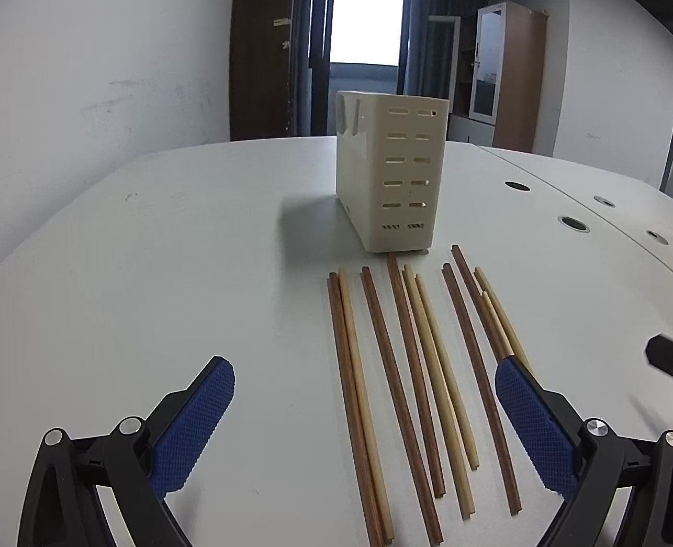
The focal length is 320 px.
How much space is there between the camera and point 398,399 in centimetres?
18.7

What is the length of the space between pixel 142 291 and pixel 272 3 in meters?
2.38

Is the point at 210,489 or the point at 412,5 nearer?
the point at 210,489

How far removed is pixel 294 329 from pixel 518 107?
8.492 feet

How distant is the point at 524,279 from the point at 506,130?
2.37 m

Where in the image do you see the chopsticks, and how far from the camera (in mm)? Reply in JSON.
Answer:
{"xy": [418, 386], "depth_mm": 194}

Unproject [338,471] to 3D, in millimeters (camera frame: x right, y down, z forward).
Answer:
(-1, 106, 149)

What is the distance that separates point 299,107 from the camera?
9.691ft

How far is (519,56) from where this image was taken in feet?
5.63

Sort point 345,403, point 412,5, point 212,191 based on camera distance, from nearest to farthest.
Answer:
point 345,403 < point 212,191 < point 412,5

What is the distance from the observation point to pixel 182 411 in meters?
0.08

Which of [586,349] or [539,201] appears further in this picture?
[539,201]

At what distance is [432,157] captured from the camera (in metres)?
0.28

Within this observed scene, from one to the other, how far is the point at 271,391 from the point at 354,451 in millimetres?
64

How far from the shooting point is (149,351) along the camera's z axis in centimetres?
20.2

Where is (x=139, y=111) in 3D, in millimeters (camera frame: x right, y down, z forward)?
(-721, -568, 879)

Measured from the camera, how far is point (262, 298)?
0.26 m

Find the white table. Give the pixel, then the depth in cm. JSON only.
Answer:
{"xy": [150, 266], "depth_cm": 29.5}

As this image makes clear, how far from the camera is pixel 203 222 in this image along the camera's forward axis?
0.39 m

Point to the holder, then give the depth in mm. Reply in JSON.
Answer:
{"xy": [391, 177], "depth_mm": 287}
